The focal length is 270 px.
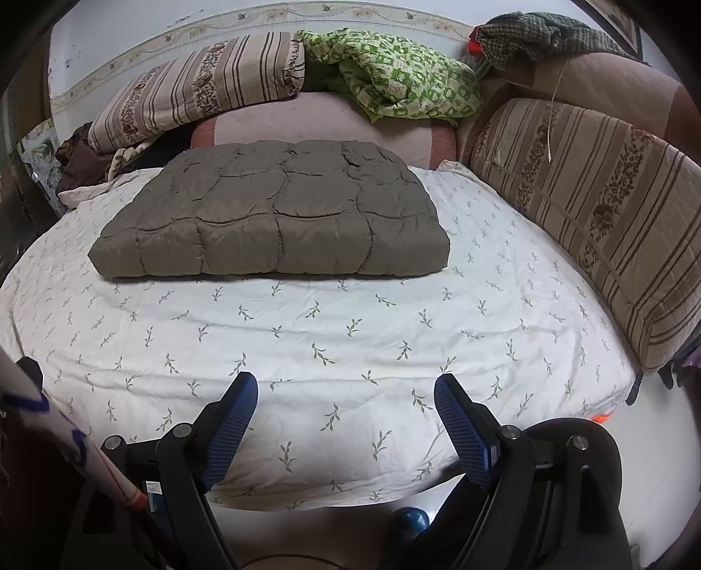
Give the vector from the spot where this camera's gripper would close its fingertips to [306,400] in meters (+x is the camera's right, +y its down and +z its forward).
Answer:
(-0.035, 0.045, 0.084)

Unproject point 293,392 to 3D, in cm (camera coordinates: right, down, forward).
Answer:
(-4.5, 7.6, 21.6)

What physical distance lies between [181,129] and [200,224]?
66.7cm

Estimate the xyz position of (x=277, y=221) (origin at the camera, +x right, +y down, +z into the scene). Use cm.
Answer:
(-7.6, -8.8, 27.8)

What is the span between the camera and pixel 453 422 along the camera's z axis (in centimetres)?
9.0

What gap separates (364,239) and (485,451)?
0.827 feet

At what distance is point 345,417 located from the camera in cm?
21.0

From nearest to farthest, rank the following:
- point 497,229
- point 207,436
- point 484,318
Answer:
point 207,436, point 484,318, point 497,229

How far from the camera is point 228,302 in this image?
29.4 centimetres

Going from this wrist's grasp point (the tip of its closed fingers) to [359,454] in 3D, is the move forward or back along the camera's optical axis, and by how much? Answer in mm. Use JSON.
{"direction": "forward", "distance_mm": 68}

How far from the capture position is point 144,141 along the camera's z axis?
0.56m

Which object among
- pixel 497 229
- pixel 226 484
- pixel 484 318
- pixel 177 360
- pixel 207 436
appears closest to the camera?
pixel 207 436

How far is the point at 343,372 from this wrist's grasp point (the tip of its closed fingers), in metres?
0.11

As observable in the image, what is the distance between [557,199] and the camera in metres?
0.41

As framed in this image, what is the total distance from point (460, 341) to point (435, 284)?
9.1 cm

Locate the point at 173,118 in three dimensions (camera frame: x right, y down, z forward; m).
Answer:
(-0.499, -0.530, 0.516)

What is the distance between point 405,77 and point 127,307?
723mm

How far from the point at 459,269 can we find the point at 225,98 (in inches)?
28.84

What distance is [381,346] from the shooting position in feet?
0.84

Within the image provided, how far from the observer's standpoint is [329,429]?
20.4 cm

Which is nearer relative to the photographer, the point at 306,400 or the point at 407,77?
the point at 306,400

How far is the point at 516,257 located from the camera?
15.29 inches

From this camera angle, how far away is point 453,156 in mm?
698

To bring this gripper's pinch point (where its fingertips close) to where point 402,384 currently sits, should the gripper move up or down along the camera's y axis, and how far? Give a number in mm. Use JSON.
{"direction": "down", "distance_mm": 36}

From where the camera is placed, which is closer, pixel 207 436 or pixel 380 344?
pixel 207 436

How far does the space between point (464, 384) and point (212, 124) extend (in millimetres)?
840
